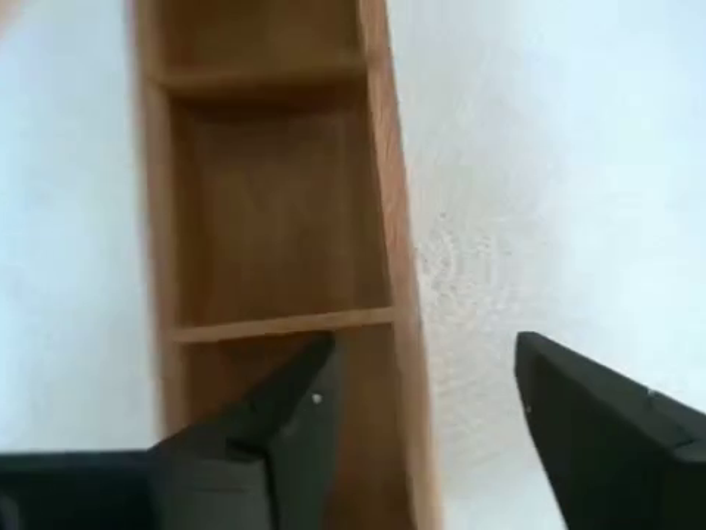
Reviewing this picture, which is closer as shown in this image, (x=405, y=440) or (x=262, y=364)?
(x=405, y=440)

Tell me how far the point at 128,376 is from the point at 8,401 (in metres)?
0.05

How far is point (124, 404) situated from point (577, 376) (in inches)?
6.82

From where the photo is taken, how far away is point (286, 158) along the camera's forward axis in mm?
190

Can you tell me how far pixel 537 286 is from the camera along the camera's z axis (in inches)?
7.54

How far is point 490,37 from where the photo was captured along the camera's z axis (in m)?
0.20

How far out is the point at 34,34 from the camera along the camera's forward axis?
20.4 centimetres

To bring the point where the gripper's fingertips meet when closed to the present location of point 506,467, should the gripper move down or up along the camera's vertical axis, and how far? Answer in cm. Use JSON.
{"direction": "down", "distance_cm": 6.2}

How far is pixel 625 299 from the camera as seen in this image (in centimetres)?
19.1

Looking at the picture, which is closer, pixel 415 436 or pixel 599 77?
pixel 415 436

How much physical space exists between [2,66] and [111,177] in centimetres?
6.5

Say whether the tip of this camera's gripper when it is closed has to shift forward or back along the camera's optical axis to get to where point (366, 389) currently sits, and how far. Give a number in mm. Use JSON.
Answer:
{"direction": "forward", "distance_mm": 64}

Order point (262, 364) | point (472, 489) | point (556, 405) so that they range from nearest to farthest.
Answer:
point (556, 405) < point (262, 364) < point (472, 489)

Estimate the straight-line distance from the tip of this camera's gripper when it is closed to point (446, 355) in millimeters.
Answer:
86

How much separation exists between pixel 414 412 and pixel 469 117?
0.411ft

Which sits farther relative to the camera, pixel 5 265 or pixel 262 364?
pixel 5 265

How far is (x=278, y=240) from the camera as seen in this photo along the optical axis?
18.7 cm

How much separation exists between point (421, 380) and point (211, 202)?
0.351 feet

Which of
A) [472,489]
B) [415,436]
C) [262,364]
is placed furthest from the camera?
[472,489]

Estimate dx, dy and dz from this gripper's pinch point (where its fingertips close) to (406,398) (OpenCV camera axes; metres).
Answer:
(-0.002, 0.020, 0.030)

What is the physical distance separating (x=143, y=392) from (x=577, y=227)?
187 millimetres

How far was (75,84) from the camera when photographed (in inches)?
7.93

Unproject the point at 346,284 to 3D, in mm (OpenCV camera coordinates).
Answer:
(-2, 8, 183)

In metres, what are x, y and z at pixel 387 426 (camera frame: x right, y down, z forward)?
(0.013, 0.059, 0.175)

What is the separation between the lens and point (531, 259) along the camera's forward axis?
0.631 ft

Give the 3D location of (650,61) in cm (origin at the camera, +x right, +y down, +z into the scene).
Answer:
(13.0, -8.9, 19.8)

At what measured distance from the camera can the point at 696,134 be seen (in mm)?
196
